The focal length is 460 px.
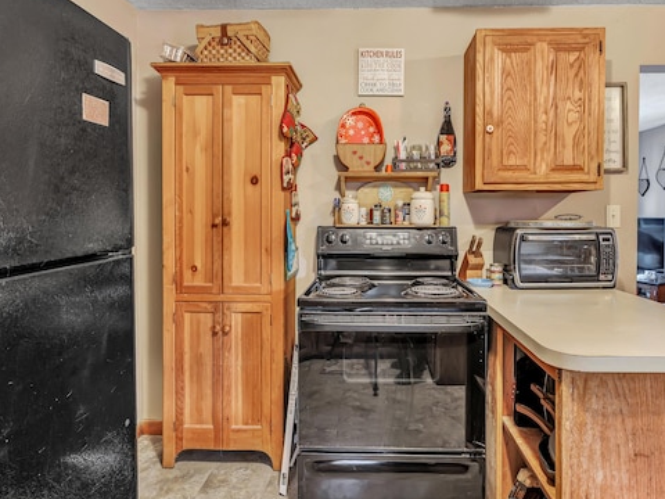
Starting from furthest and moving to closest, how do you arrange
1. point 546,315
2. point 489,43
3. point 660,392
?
point 489,43, point 546,315, point 660,392

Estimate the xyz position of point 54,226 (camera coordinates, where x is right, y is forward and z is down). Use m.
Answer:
(-0.44, 0.75, -0.04)

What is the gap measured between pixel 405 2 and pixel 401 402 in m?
1.99

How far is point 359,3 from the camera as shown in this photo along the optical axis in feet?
7.97

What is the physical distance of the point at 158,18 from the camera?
101 inches

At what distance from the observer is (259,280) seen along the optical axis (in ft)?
7.31

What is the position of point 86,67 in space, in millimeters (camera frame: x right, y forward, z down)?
(-436, 824, -324)

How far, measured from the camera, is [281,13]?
2503 mm

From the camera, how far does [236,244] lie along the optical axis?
2.23 meters

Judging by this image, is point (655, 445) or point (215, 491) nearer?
point (655, 445)

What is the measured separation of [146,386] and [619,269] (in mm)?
2709

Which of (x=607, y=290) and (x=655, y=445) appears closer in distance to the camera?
(x=655, y=445)

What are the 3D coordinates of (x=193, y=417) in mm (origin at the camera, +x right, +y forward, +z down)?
(-674, 2264, 816)

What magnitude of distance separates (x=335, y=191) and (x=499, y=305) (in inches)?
43.6

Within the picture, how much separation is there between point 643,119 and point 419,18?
410cm

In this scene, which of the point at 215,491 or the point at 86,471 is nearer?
the point at 86,471

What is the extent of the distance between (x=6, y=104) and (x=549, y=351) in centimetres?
125

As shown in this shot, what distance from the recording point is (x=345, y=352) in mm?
1802

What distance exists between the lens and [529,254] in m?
2.20

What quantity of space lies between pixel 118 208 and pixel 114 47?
32 cm

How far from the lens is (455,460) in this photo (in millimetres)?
1777

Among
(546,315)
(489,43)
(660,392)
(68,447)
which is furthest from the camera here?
(489,43)

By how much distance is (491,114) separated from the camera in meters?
2.14
